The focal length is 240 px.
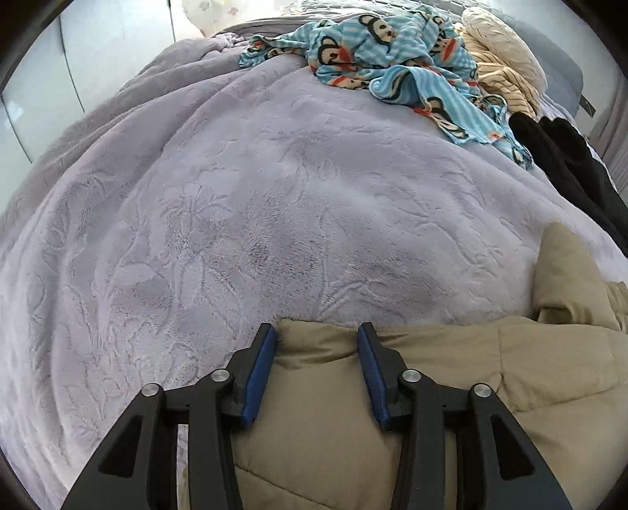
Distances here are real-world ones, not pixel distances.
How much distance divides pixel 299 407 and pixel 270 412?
0.012 meters

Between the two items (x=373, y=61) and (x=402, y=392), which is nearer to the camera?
(x=402, y=392)

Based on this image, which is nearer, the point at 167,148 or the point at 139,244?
the point at 139,244

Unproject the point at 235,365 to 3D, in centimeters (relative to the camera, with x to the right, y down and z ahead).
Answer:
(-3.0, 3.7, 8.2)

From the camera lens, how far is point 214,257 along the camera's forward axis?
128 mm

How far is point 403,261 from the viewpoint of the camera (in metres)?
0.127

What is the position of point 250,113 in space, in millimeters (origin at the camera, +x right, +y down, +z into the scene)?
(-69, -164, 215)

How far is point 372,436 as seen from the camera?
0.226 feet

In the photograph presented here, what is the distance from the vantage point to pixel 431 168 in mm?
158

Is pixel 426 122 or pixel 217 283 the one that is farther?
pixel 426 122

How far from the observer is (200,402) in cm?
6.0

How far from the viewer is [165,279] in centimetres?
11.9

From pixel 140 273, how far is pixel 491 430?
0.585 feet

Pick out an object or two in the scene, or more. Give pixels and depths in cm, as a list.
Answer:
- lilac blanket [275,216]: 14.3 cm
- tan padded coat [458,358]: 9.8 cm

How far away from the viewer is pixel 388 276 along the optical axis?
124 millimetres

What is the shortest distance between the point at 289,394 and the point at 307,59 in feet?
1.425

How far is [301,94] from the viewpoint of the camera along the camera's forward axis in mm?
235

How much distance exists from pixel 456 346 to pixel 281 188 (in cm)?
14.1
